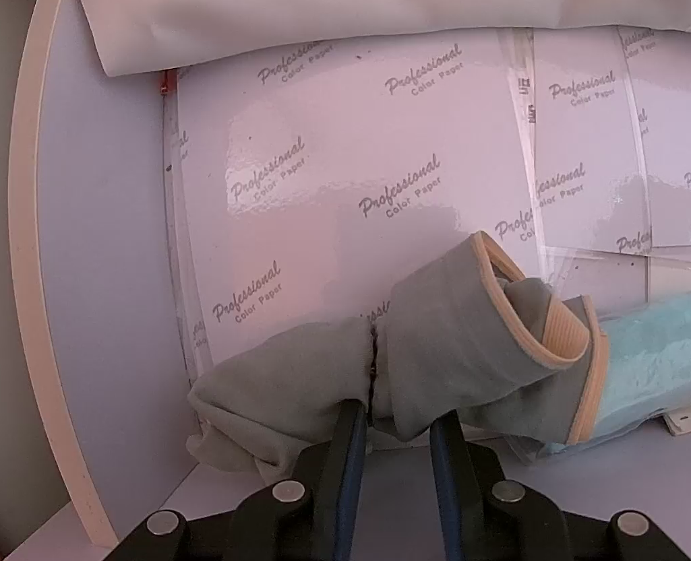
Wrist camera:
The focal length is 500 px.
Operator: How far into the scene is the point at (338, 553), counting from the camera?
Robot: 2.7 inches.
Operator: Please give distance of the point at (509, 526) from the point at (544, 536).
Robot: 0.3 inches.
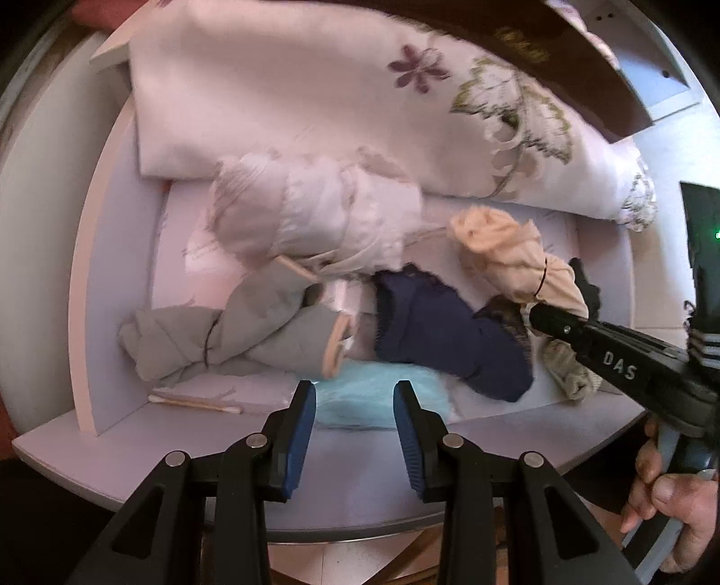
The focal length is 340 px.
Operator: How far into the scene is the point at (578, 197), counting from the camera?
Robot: 7.3 inches.
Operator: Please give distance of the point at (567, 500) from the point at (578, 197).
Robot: 9.5 inches.
